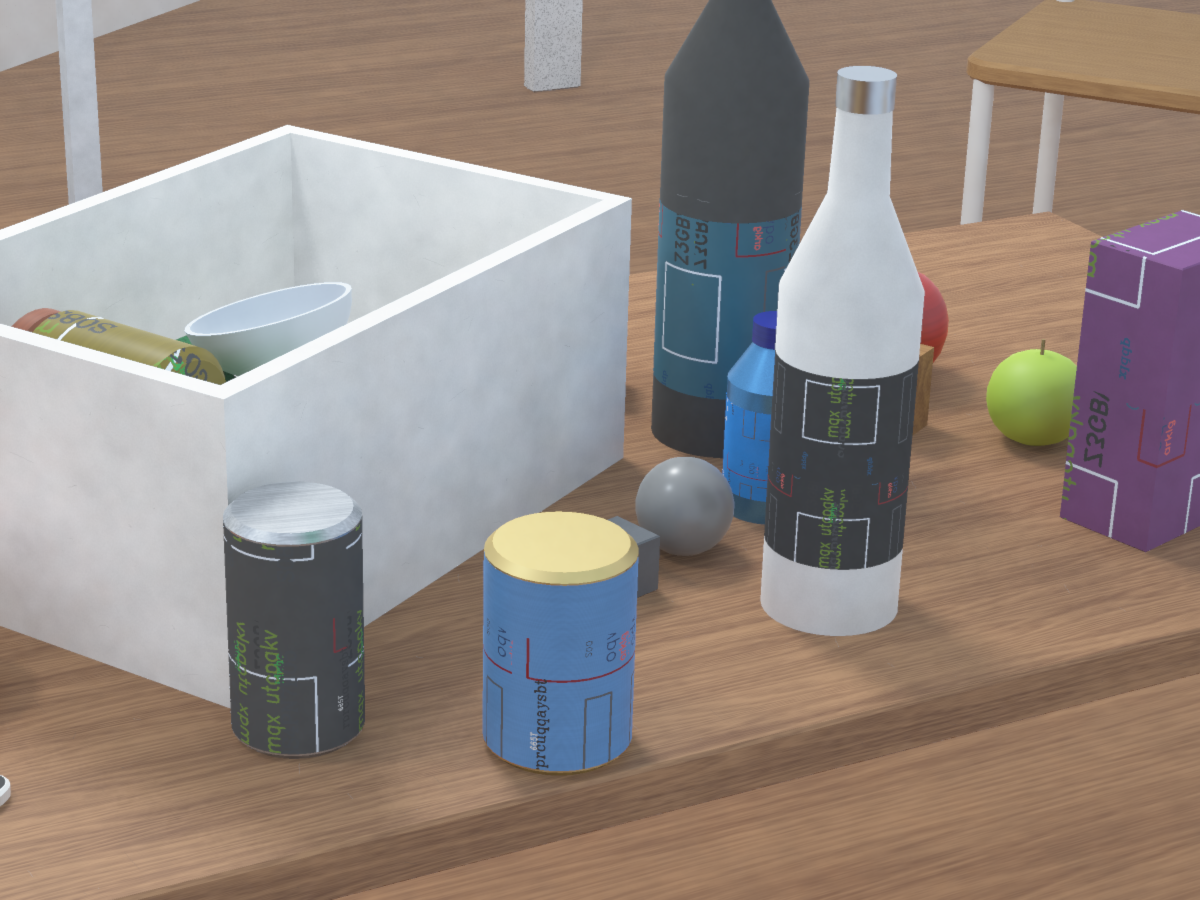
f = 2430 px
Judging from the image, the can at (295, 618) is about 0.13 metres long.
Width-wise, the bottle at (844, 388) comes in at 0.07 metres.
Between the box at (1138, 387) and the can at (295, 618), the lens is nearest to the can.
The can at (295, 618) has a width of 0.06 metres.
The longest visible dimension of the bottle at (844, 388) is 0.31 metres.
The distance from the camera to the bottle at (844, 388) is 1.26 metres.
